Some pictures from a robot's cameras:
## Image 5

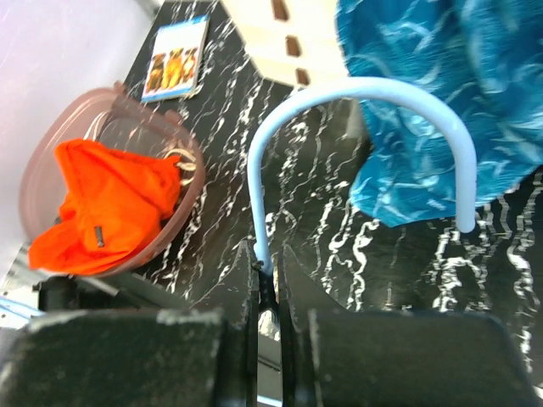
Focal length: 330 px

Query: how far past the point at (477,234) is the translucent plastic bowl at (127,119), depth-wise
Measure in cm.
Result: about 29.7 centimeters
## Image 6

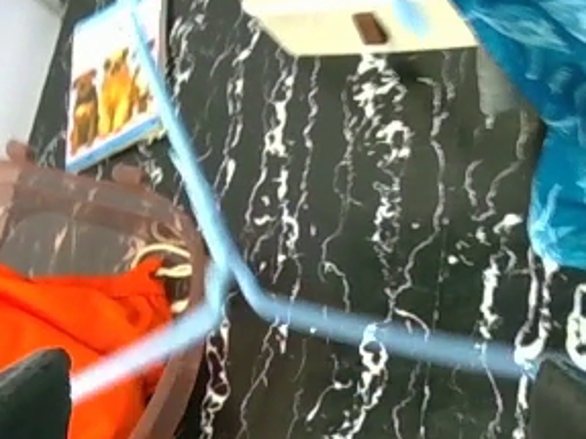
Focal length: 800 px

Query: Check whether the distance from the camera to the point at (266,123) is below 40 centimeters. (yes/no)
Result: no
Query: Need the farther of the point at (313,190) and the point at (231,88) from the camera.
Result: the point at (231,88)
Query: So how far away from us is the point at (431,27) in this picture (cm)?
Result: about 71.4 centimeters
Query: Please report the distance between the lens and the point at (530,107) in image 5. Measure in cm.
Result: about 34.1 centimeters
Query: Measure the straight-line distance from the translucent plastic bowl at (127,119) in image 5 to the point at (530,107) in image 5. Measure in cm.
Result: about 77.6 centimeters
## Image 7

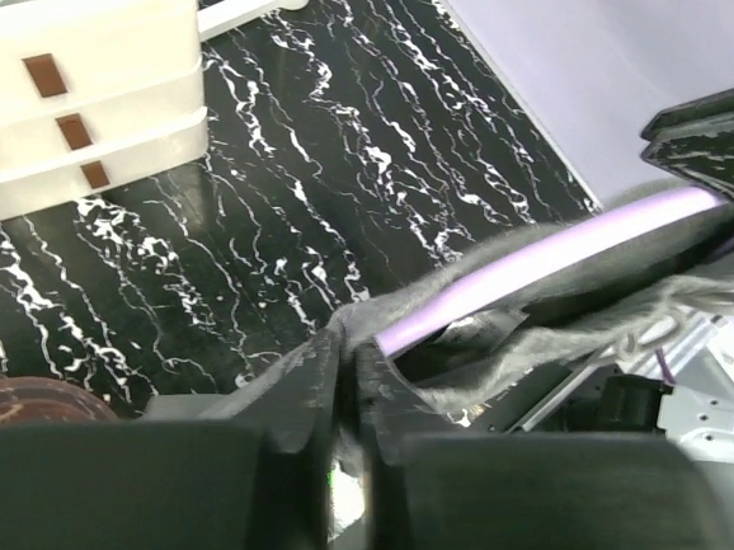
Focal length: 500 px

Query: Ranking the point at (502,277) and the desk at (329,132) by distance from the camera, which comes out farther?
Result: the desk at (329,132)
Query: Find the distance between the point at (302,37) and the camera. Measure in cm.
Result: about 70.4 centimeters
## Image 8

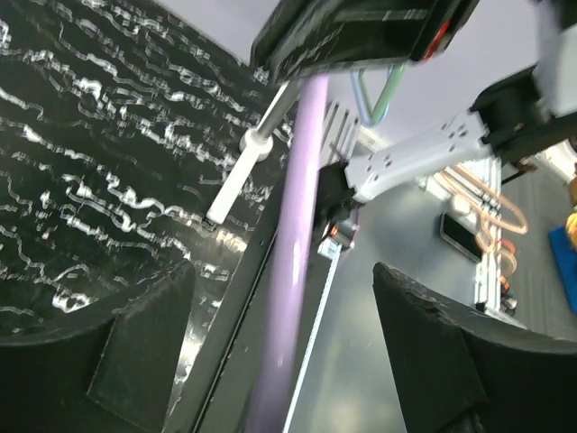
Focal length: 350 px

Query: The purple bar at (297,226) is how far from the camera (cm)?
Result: about 12.2 centimeters
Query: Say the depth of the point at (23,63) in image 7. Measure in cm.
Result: about 36.9 centimeters
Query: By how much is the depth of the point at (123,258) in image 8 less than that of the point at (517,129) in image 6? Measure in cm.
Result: 16.4 centimeters
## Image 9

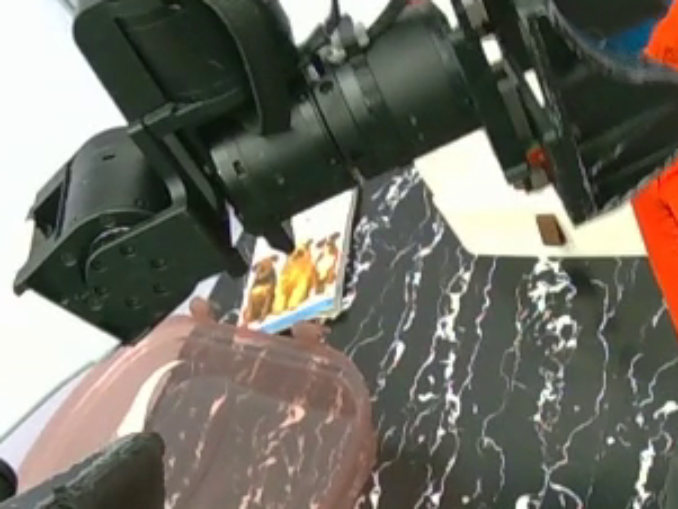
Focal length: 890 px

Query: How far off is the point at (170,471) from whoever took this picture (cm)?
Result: about 99.2 centimeters
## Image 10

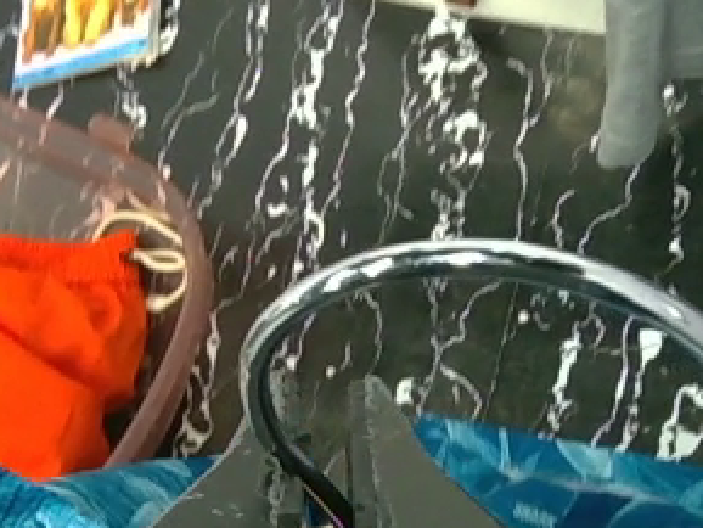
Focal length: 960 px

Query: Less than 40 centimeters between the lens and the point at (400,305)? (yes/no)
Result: no
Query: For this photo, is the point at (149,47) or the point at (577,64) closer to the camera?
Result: the point at (577,64)
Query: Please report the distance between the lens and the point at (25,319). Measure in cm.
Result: about 63.0 centimeters
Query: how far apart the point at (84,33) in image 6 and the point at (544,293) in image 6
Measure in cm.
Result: about 70.9 centimeters
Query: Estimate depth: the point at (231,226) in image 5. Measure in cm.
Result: about 63.8 centimeters
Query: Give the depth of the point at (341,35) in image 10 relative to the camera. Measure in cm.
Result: about 73.2 centimeters
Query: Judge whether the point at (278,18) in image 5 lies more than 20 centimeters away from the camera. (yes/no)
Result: yes
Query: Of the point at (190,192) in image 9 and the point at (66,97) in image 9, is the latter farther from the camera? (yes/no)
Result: yes
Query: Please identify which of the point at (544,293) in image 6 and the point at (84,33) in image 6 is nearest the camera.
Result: the point at (544,293) in image 6
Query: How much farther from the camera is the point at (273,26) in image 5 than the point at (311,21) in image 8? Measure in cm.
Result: 40.8 centimeters
